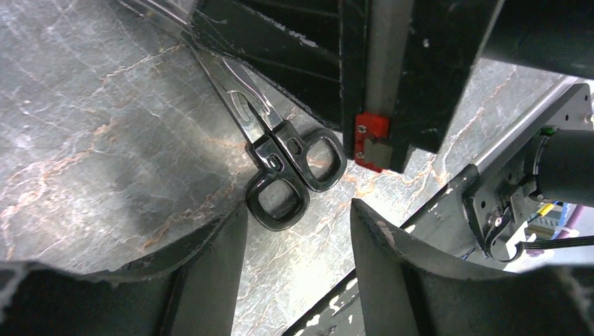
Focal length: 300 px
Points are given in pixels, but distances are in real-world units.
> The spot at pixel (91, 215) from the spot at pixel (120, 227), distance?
0.012m
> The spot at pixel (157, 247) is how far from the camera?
0.136m
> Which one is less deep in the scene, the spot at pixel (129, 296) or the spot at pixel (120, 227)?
The spot at pixel (129, 296)
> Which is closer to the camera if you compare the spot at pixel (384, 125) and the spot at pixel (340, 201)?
The spot at pixel (384, 125)
